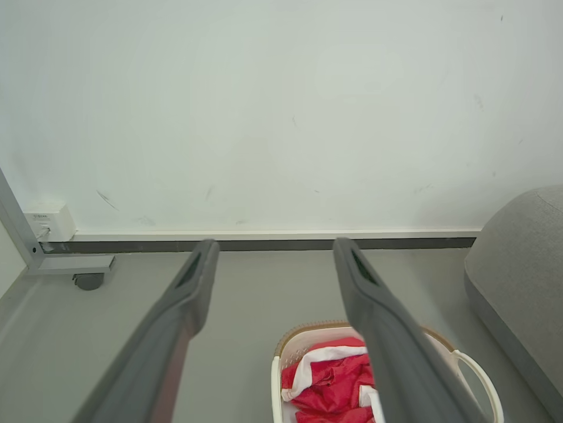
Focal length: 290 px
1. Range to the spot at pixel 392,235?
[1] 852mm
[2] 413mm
1
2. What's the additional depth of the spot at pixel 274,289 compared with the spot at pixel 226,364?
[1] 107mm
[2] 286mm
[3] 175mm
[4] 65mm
3
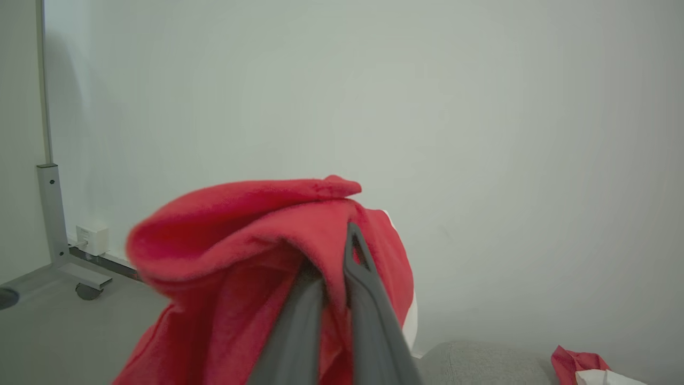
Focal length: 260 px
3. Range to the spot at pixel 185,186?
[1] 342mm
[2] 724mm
2
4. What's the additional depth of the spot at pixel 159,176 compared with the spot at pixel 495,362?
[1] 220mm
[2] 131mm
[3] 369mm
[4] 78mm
3
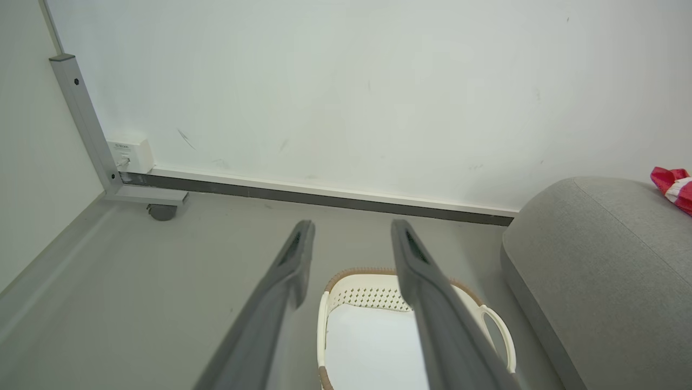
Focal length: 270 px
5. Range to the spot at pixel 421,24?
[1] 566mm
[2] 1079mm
1
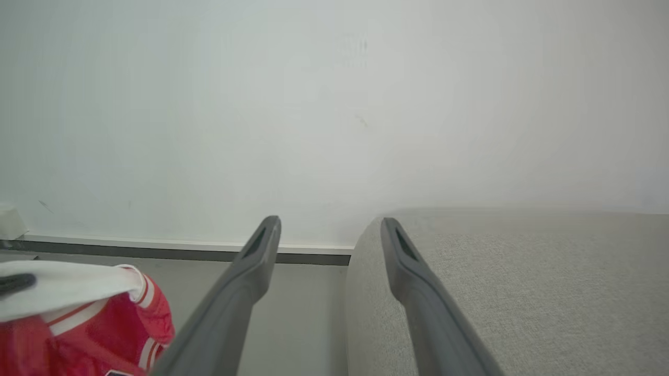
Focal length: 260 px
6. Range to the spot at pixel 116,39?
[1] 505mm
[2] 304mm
1
